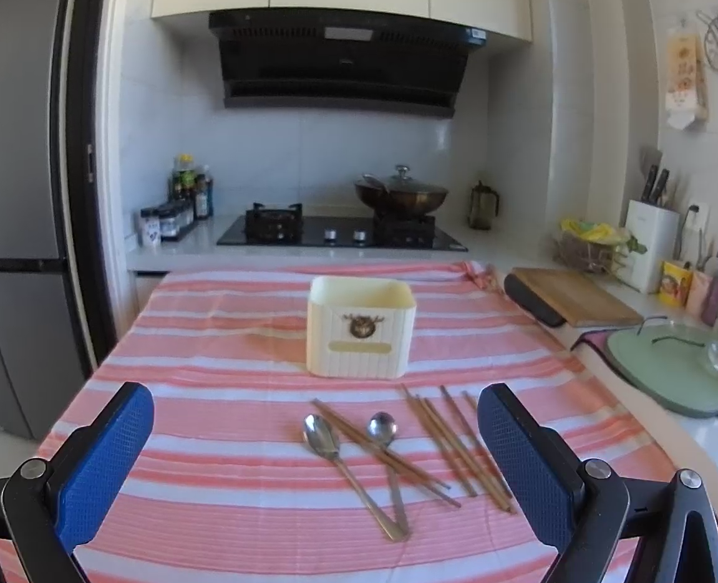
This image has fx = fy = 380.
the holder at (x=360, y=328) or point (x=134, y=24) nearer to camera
holder at (x=360, y=328)

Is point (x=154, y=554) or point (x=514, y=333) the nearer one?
point (x=154, y=554)

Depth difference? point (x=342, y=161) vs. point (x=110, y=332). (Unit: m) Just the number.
0.553

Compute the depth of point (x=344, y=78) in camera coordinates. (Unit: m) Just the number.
1.216

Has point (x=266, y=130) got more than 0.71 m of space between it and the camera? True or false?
True.

